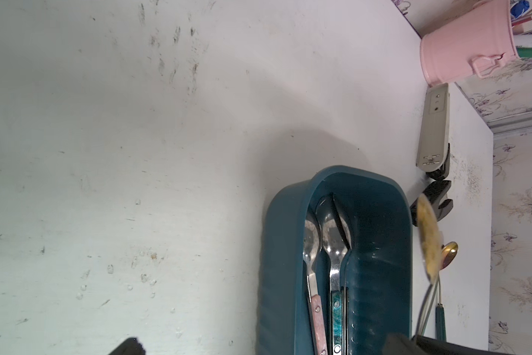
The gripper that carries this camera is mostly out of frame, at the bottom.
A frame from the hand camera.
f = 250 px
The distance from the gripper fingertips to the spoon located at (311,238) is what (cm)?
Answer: approximately 16.5 cm
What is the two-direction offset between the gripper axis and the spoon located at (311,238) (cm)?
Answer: right: 4.5 cm, down: 5.3 cm
